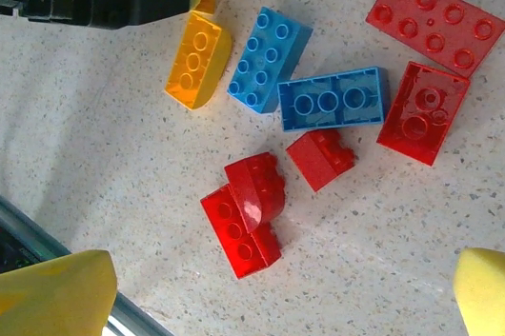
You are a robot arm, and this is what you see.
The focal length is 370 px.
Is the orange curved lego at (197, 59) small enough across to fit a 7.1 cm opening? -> yes
